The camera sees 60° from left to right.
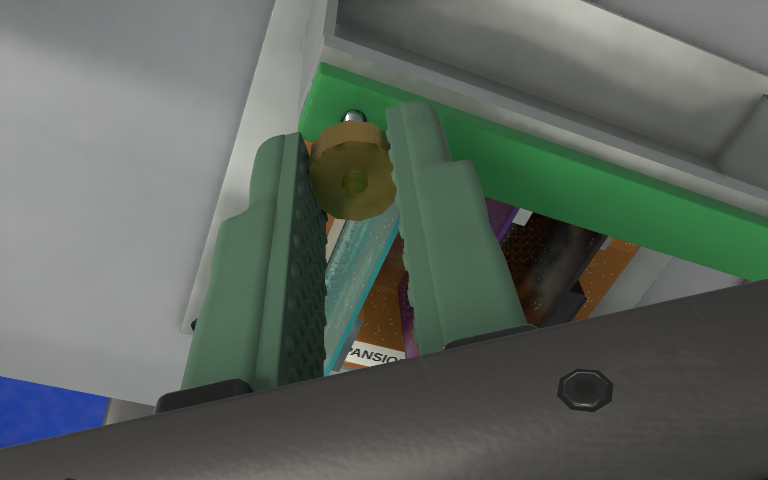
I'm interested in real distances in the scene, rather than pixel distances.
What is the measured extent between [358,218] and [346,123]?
21 mm

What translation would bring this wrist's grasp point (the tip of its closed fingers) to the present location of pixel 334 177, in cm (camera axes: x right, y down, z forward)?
(-0.4, 0.6, -1.1)

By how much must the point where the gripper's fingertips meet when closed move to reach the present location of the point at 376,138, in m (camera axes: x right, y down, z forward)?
(0.005, -0.002, -0.013)

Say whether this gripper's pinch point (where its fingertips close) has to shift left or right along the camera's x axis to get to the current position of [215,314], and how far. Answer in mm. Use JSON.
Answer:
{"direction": "left", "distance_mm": 19}

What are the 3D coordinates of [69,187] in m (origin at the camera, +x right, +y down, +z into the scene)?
(-0.132, -0.022, 0.283)

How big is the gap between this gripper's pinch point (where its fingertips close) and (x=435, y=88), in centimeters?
3.4

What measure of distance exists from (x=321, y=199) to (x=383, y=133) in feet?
0.063

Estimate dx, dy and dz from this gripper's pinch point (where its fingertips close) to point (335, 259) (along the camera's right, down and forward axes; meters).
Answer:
(-0.014, 0.027, 0.127)

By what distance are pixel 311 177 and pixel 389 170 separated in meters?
0.016

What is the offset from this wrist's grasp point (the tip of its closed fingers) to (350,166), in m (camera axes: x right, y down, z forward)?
(0.000, 0.003, -0.013)

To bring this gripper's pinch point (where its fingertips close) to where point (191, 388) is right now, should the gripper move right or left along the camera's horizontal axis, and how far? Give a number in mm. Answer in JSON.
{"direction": "left", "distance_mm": 18}

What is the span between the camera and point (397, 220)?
205 millimetres

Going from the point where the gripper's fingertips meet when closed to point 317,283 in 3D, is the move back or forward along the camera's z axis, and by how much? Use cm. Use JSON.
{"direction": "back", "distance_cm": 2.5}

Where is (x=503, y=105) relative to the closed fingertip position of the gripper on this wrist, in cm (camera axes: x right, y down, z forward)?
(3.8, -1.7, 2.6)

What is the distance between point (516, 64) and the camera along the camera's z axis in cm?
25.8

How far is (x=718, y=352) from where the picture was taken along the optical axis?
59 millimetres

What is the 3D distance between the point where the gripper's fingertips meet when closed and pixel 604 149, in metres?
0.075

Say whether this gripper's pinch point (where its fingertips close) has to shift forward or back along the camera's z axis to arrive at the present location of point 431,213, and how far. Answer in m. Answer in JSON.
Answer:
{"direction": "back", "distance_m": 0.044}

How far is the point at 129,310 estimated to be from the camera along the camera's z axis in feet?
1.064

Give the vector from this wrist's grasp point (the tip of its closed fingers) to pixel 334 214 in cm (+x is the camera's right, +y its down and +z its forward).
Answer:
(-0.4, 1.3, -0.6)
